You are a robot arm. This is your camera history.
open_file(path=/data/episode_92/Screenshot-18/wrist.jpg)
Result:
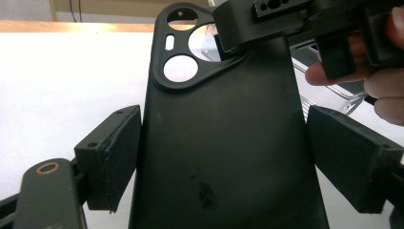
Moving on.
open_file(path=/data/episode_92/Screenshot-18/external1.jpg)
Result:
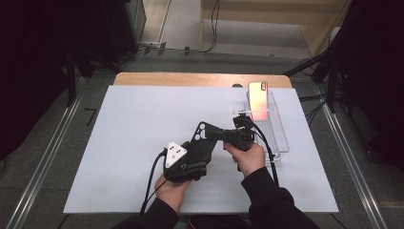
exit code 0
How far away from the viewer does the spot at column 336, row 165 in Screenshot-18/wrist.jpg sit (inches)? 2.9 inches.
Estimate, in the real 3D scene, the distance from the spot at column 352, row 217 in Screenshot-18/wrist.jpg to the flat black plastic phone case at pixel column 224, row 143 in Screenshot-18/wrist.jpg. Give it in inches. 7.5 inches.
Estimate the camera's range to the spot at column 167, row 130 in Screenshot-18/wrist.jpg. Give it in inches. 3.5 inches.
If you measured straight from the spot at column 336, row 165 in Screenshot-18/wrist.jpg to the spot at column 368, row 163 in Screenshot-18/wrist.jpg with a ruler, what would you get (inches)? 0.5 inches.
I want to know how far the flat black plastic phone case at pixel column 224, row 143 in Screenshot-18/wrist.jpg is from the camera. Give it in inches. 3.4 inches.
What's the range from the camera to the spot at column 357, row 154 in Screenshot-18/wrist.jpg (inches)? 2.6 inches.
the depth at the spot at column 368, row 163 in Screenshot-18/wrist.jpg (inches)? 2.4 inches.
